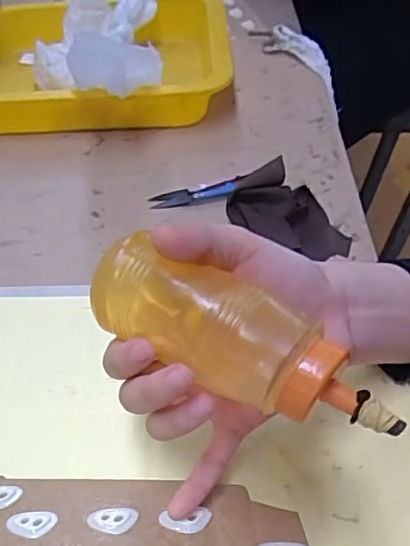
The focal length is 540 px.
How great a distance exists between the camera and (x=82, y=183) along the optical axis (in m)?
0.482

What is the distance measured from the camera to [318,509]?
11.29 inches

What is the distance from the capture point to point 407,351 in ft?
1.099

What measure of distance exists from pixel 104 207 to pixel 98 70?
10.2 centimetres

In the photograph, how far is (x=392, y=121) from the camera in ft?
3.580

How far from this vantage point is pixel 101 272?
0.833 ft

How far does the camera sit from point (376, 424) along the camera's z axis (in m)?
0.220

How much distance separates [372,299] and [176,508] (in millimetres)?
150

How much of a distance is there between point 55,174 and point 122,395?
11.38 inches

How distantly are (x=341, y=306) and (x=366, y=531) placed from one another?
0.387 feet

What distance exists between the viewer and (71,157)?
51.4cm

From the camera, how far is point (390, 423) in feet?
0.717

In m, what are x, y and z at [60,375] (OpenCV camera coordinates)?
(-0.093, 0.066, 0.337)

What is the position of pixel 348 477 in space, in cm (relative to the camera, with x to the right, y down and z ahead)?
(8.0, 11.5, 30.2)

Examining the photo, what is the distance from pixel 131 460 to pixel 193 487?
0.048m

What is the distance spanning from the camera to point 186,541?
246mm

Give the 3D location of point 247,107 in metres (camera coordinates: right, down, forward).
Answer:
(0.030, -0.138, 0.574)
